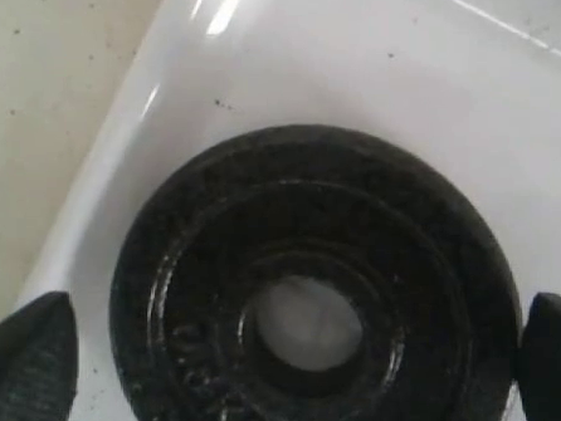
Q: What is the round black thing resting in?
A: The round black thing is resting in a white tray.
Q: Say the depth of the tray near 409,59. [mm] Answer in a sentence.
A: The depth is 130mm.
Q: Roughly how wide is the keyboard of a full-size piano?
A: A full-size piano keyboard is about 1.2 metres wide.
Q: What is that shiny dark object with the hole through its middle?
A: A thick ring-shaped part, like a bearing
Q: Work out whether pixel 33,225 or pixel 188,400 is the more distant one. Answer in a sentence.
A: Pixel 33,225 is the more distant one.
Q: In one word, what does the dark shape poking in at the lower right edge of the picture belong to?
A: Gripper
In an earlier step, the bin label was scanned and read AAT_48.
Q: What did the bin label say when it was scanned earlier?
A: AAT_48
